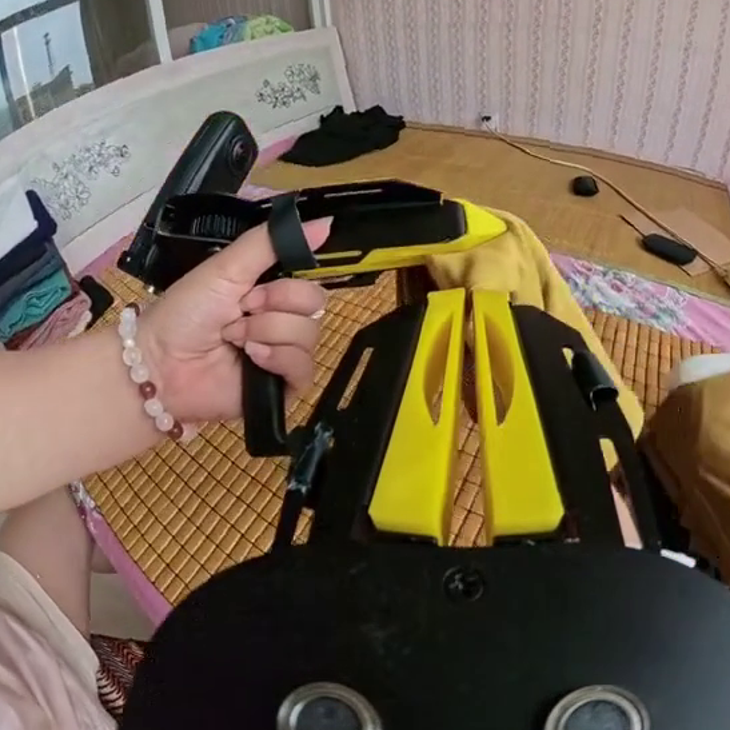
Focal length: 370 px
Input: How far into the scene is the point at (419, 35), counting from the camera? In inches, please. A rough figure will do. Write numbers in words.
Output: Forty-eight inches
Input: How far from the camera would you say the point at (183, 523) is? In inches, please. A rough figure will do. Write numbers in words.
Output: Twenty-one inches
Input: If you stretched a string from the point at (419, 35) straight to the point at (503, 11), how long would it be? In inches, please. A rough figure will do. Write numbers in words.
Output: Sixteen inches
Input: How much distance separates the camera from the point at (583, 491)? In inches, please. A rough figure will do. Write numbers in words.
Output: Two inches
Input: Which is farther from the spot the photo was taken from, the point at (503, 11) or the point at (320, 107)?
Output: The point at (320, 107)
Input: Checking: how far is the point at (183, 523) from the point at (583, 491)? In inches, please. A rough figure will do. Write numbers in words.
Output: Twenty-four inches
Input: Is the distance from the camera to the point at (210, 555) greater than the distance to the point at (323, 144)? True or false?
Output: False
